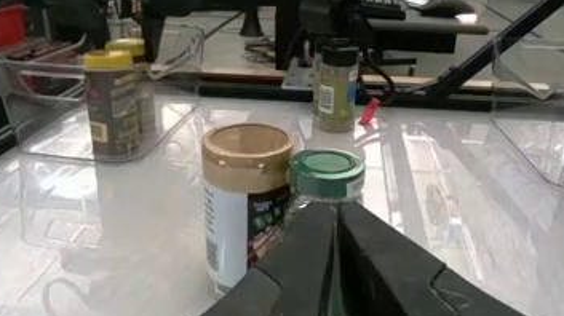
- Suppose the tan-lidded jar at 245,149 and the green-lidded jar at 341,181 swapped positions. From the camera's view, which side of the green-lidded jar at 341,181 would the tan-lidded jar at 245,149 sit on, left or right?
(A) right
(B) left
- (A)
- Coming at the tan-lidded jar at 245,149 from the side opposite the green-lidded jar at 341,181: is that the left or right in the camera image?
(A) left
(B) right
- (A)
